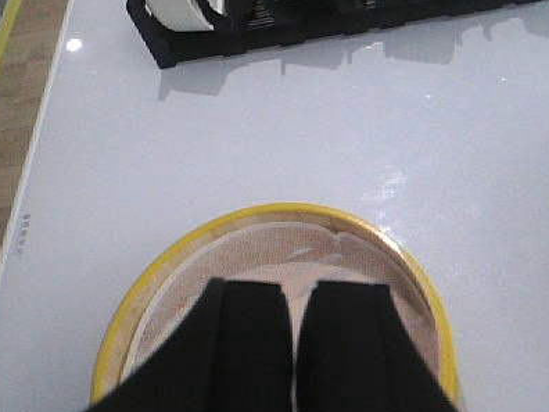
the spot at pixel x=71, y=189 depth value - 613 millimeters.
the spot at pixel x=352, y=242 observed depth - 459 millimeters.
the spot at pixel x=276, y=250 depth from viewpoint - 484 millimeters.
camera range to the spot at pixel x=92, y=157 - 628 millimeters.
